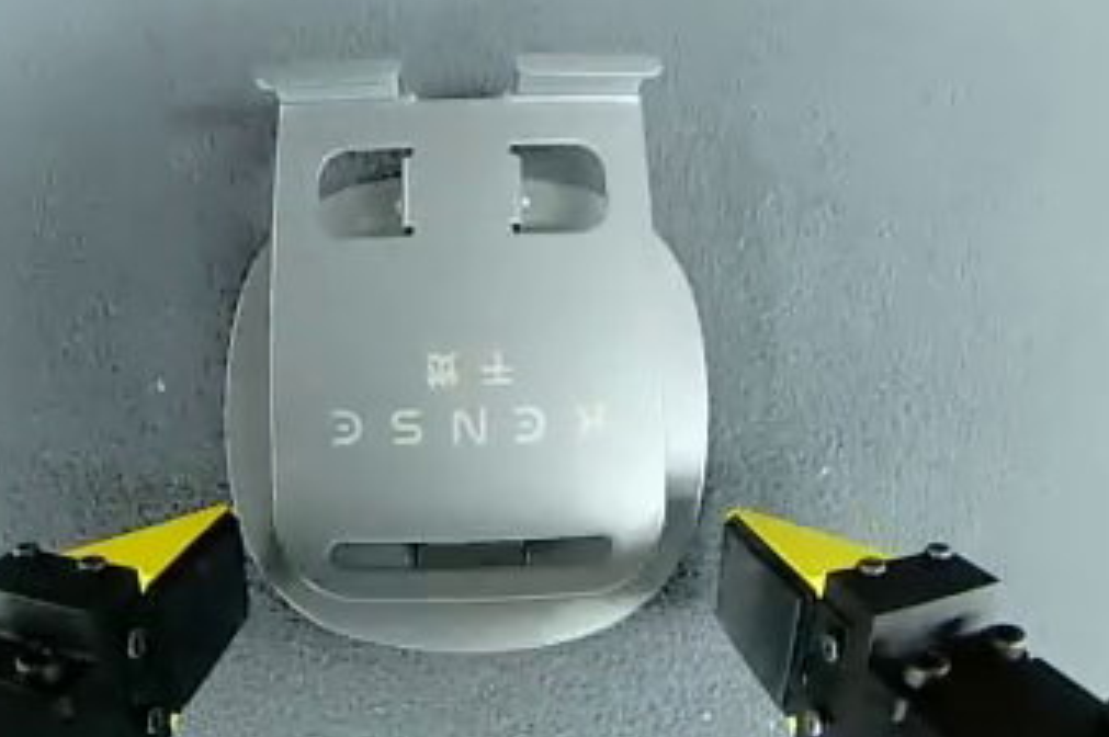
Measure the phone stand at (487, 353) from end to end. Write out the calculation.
Physical span ≈ 8.3 cm
Opposite edges: (228, 353), (702, 353)
Span in the image = 702 - 228 = 474 px
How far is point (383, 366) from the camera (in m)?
0.099
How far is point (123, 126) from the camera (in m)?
0.124
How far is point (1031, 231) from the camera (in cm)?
12.3
